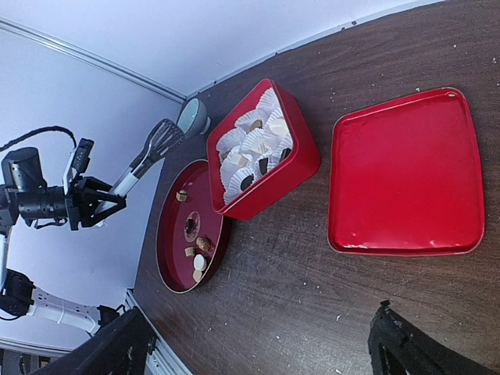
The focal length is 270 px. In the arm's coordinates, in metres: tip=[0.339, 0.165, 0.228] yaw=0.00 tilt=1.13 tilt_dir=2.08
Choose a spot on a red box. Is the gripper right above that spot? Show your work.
Red box: pixel (302, 163)
Where the gripper would land: (408, 305)
Offset right in the picture ≈ -0.090 m
Offset up in the picture ≈ 0.196 m
Picture right, in the arm's axes = (cos(yaw), sin(yaw)) = (cos(0.00), sin(0.00)) = (1.000, 0.000)
Picture up, in the arm's axes = (-sin(yaw), cos(yaw)) = (0.000, 1.000)
Move = offset right × picture right + offset up × picture up = -0.090 × (1.000, 0.000) + 0.196 × (0.000, 1.000) = (-0.090, 0.196) m
New position = tip + move = (0.339, 0.165) + (-0.090, 0.196) = (0.249, 0.361) m
Distance to move = √((-0.090)² + 0.196²) = 0.216 m
Lined up (within 0.02 m)? 0.216 ≥ 0.02, so no
